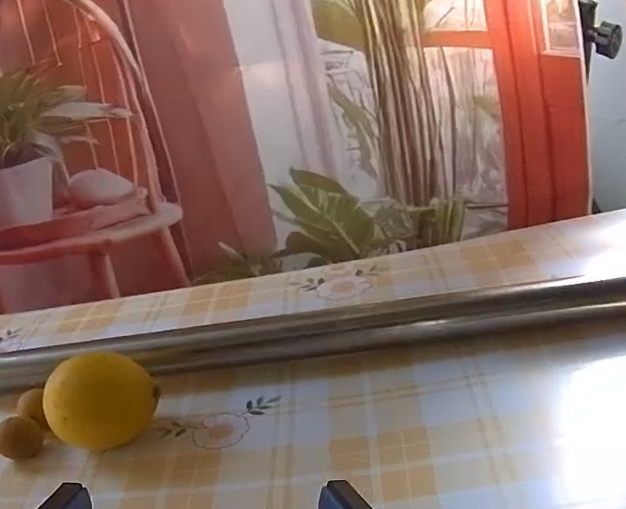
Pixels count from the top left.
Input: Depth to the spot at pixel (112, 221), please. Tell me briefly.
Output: About 83.7cm from the camera.
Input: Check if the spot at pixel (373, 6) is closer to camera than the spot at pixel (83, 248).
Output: yes
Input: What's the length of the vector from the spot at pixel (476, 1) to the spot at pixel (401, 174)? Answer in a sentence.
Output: It's about 21.9cm.
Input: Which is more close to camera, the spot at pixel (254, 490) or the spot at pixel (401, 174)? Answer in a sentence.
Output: The spot at pixel (254, 490) sits closer.
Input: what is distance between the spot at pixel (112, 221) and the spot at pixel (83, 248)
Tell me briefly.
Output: About 5.7cm.
